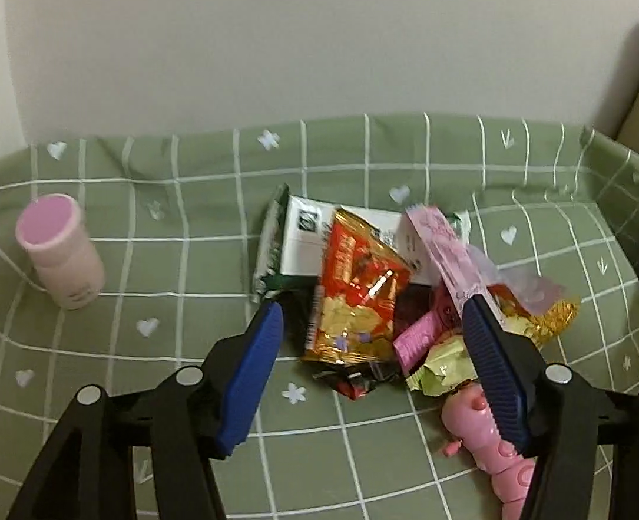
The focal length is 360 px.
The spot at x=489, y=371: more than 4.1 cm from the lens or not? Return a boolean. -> True
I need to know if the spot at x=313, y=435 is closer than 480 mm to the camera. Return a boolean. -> True
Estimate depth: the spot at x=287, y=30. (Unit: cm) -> About 20.5 cm.
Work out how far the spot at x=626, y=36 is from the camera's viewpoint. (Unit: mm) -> Its depth is about 207 mm.
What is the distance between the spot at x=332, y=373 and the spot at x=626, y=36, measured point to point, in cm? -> 40.6 cm or so.
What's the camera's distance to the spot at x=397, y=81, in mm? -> I'd say 243 mm.
